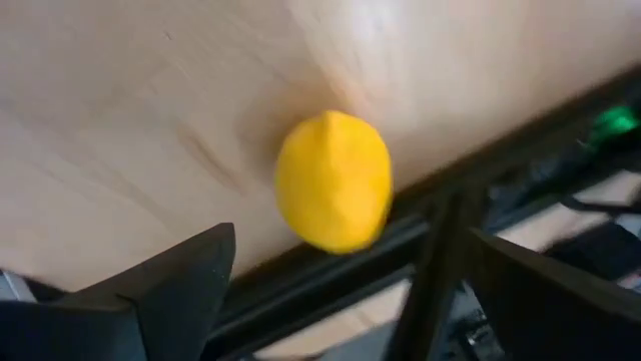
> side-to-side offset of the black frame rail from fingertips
Left by 1.8 cm.
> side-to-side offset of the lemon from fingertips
Left by 0.6 cm.
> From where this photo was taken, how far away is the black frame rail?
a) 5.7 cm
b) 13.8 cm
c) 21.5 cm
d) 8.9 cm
c
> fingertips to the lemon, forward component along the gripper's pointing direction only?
2.2 cm.
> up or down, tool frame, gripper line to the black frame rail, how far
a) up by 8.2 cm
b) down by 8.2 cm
b
